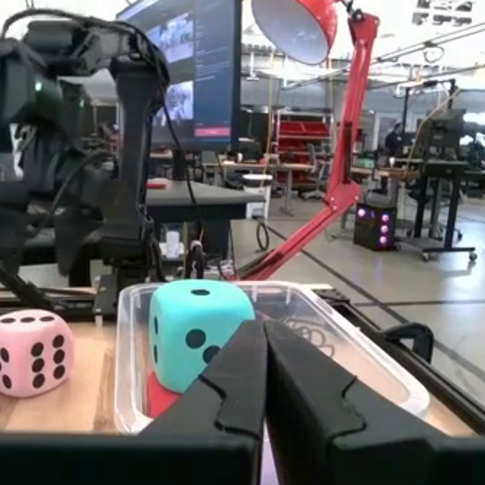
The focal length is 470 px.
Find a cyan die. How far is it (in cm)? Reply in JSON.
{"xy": [199, 307], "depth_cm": 38.3}
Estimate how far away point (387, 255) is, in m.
4.653
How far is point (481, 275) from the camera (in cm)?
407.8
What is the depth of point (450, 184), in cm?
488.1
